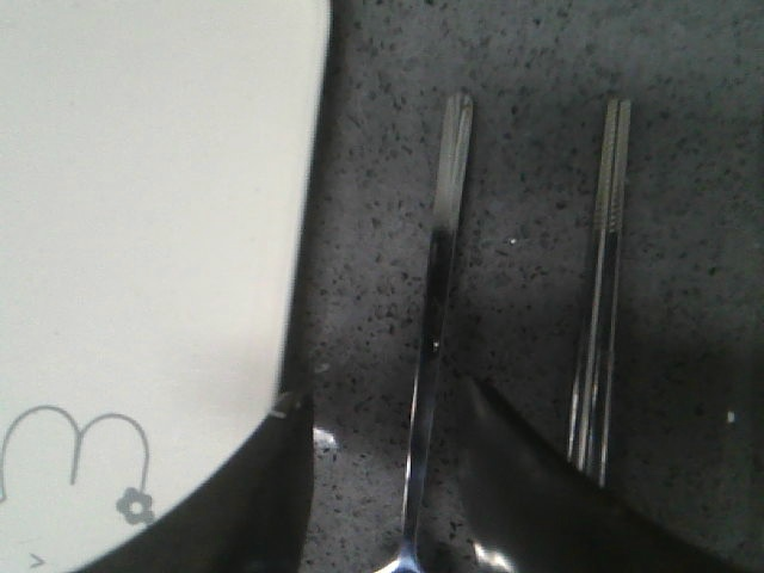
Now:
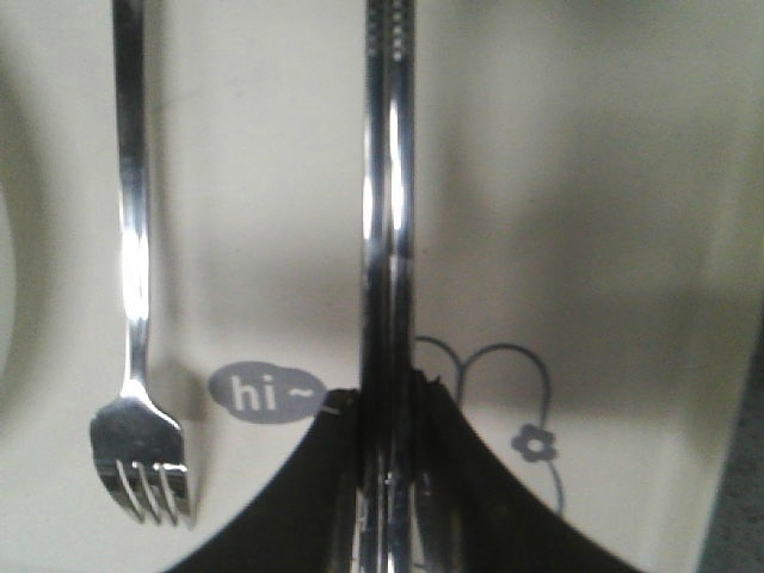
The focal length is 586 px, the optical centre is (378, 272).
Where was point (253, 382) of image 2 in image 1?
out of view
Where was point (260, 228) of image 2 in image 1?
out of view
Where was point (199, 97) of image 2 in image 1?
out of view
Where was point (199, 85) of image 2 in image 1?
out of view
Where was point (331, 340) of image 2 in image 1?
out of view
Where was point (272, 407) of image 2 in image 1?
out of view
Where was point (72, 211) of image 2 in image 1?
out of view
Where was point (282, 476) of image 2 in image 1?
on the gripper
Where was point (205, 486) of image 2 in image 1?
out of view
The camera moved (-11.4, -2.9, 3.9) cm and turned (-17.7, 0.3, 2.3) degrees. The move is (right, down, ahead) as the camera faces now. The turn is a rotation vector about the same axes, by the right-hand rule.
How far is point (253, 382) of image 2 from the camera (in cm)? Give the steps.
Same point in image 1: out of view, so can't triangulate
Estimated depth: about 15.6 cm
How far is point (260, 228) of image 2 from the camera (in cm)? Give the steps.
Same point in image 1: out of view, so can't triangulate
Estimated depth: about 14.4 cm
